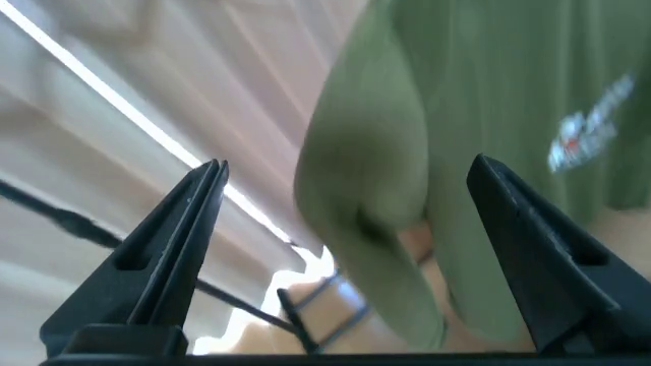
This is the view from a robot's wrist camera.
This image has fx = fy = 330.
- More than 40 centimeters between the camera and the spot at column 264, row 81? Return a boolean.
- true
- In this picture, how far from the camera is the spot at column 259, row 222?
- Roughly 92.7 centimeters from the viewpoint.
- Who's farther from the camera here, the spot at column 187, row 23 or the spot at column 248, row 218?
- The spot at column 248, row 218, it's more distant.
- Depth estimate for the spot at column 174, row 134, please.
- Depth: 65.4 centimeters.
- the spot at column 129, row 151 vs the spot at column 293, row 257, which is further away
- The spot at column 293, row 257, I'd say.
